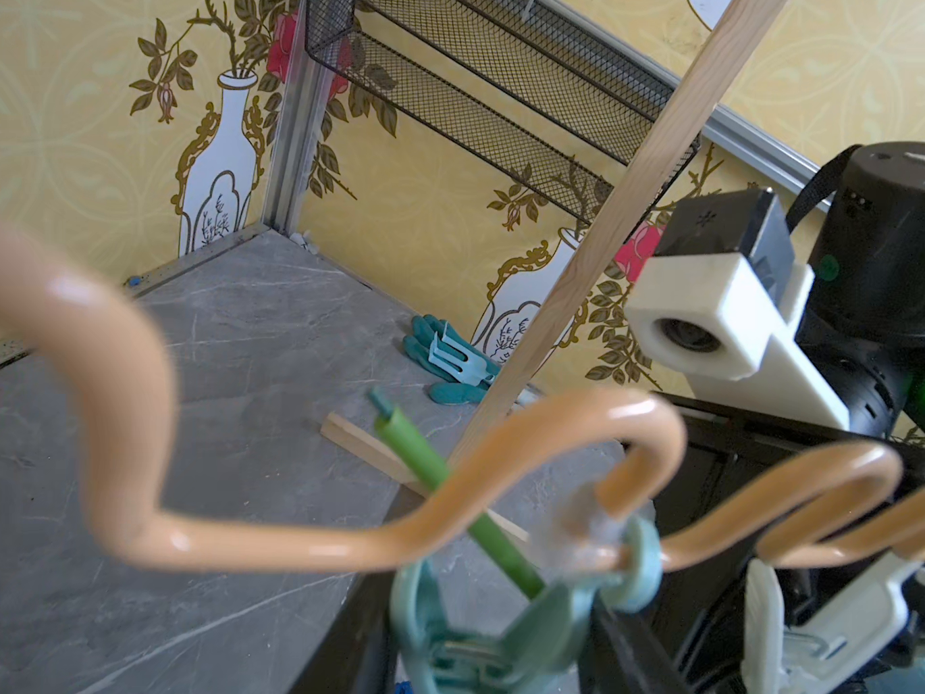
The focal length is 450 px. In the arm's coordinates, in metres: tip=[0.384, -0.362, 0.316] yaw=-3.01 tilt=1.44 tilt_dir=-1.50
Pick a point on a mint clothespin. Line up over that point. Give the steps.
Mint clothespin: at (495, 643)
Spot straight below the gripper: (480, 588)
Gap right in the image ≈ 0.004 m
Gap up in the image ≈ -0.010 m
Image right, in the arm's axes = (cos(yaw), sin(yaw)) = (cos(-3.01), sin(-3.01)) = (-0.991, -0.131)
Image up, in the arm's axes = (-sin(yaw), cos(yaw)) = (0.131, -0.991)
Move = gap right · image right + gap up · image up = 0.004 · (-0.991, -0.131) + (-0.010) · (0.131, -0.991) = (-0.005, 0.009) m
Target = tip + move = (0.384, -0.362) + (-0.005, 0.009) = (0.379, -0.353) m
Distance to move = √((-0.005)² + 0.009²) = 0.010 m
Already lined up (within 0.02 m)? 0.010 < 0.02, so yes
